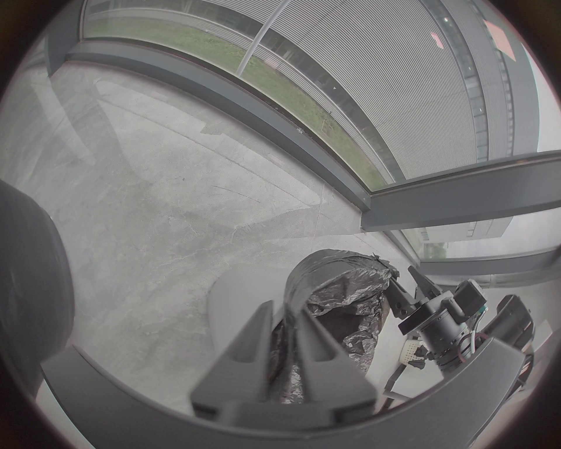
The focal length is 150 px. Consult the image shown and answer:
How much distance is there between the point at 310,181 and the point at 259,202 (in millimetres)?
189

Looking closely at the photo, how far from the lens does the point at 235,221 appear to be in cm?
32.1

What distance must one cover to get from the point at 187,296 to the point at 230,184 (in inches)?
9.83

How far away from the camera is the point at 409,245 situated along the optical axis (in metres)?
0.923

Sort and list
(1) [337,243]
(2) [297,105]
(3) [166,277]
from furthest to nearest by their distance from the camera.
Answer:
(1) [337,243]
(2) [297,105]
(3) [166,277]

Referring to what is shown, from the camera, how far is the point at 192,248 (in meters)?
0.268

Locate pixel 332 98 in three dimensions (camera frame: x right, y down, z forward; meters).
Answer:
(0.131, -0.323, 0.308)

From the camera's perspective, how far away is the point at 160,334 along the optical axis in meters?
0.208

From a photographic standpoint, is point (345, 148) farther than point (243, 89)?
Yes

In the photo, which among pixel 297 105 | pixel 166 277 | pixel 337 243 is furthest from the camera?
pixel 337 243

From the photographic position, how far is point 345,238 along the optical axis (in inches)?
20.68

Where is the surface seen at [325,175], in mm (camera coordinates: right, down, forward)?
(144, -157, 464)

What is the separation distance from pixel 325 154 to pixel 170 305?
1.827 feet

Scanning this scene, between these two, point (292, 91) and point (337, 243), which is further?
point (337, 243)

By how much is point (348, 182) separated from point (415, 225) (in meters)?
0.264

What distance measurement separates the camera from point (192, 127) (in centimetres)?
27.4

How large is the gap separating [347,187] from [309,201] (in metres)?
0.168

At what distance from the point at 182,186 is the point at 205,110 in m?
0.200

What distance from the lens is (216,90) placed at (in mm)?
263

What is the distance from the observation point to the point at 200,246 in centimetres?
27.6

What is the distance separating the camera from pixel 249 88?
304 mm

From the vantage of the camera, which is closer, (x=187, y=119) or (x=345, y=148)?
(x=187, y=119)

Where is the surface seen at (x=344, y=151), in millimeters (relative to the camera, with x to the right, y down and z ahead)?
(217, -246, 462)
